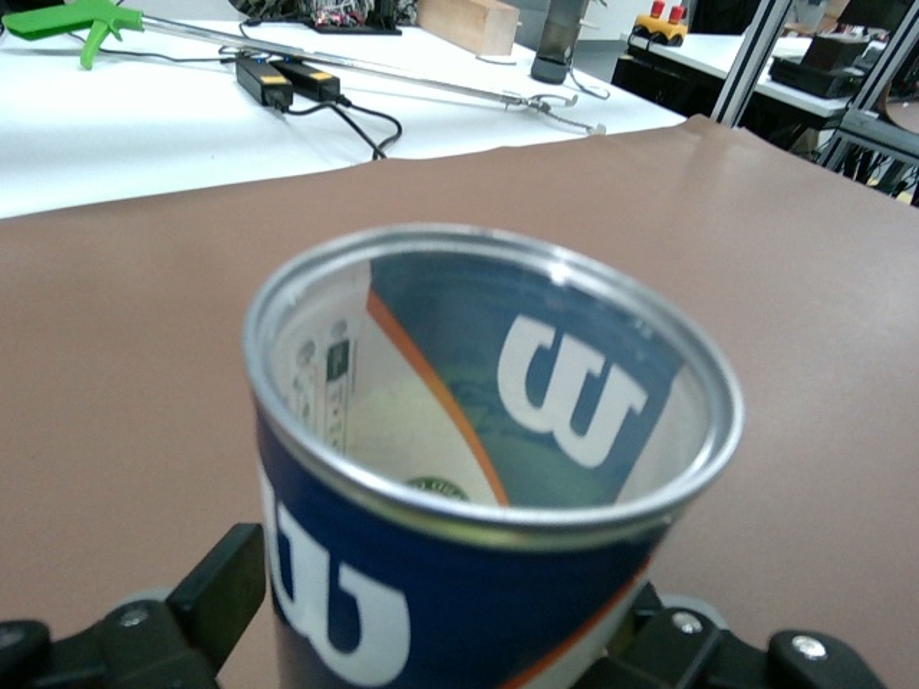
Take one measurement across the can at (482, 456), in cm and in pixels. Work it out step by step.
True size ≈ 8.6 cm
Edges: (260, 456), (728, 456)
Apparent size = 728 − 260 = 468 px
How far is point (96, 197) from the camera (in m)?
0.498
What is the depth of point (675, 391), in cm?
12.4
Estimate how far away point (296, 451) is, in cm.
8.7
